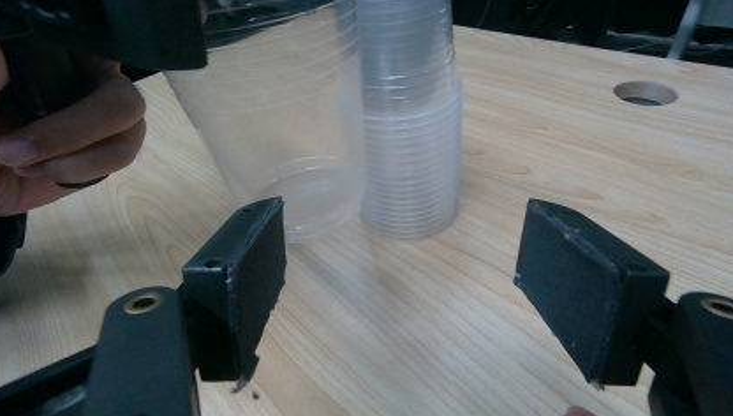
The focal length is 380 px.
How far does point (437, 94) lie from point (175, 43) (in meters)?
0.137

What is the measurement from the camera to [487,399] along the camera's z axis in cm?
17.5

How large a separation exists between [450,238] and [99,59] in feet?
0.689

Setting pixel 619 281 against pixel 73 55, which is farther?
pixel 73 55

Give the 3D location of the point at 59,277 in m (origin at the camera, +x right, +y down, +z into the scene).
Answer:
(-0.215, 0.049, 0.265)

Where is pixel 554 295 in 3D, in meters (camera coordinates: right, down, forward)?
(0.042, 0.020, 0.086)

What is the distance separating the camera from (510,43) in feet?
1.574

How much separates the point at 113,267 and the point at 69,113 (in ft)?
0.485

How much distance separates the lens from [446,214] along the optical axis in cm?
24.7

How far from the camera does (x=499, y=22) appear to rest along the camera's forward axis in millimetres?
1512

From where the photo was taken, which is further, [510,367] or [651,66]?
[651,66]

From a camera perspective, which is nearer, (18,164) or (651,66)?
(18,164)

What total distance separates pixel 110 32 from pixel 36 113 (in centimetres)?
11.3

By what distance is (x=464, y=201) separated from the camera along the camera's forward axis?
0.900 ft

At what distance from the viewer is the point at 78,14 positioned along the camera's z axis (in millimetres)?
79

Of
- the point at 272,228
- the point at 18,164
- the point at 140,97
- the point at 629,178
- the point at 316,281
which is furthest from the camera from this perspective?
the point at 629,178

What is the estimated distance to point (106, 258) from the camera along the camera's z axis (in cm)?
27.3

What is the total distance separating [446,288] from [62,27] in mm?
199

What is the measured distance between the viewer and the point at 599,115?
0.336m

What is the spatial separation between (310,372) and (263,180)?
11.2cm

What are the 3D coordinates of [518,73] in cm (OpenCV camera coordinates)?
(16.5, -14.6, 41.4)

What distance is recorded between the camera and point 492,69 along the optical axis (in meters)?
0.429

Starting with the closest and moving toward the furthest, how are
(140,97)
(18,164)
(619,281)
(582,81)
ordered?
1. (619,281)
2. (18,164)
3. (140,97)
4. (582,81)
